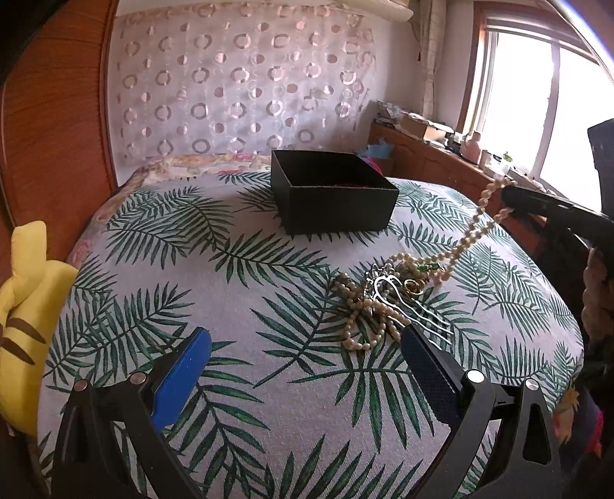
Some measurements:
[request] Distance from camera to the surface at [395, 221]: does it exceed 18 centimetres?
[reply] yes
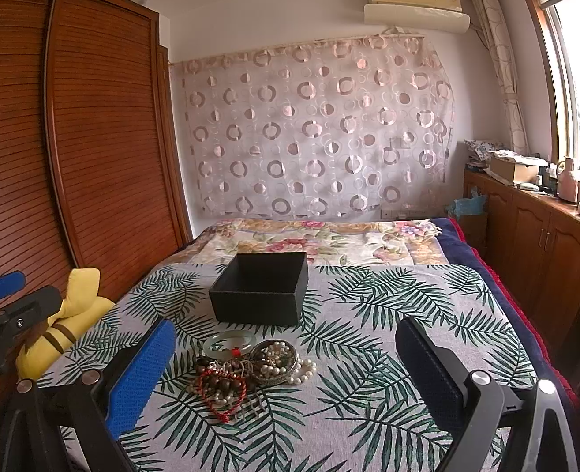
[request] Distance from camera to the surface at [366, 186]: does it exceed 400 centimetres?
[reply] no
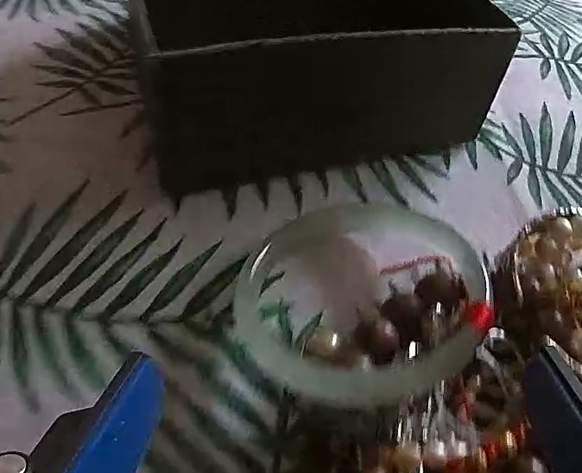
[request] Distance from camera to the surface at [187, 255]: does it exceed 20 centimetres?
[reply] no
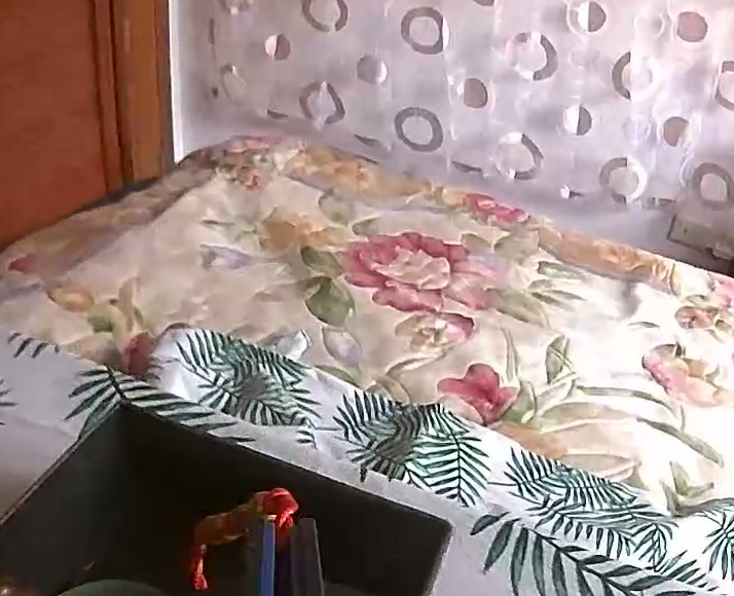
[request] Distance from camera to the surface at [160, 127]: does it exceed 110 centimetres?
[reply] yes
